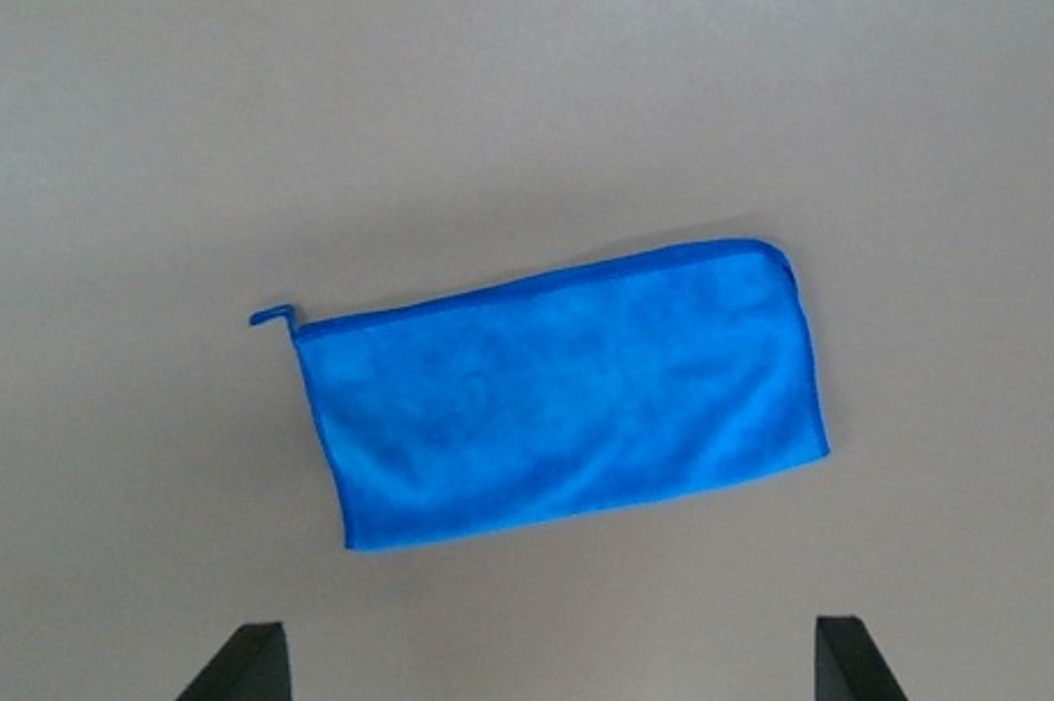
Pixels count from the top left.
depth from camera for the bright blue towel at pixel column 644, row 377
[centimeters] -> 52.7 cm.
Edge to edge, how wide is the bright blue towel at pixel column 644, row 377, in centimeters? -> 15.0 cm.
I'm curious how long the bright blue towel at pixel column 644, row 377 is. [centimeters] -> 29.6 cm.
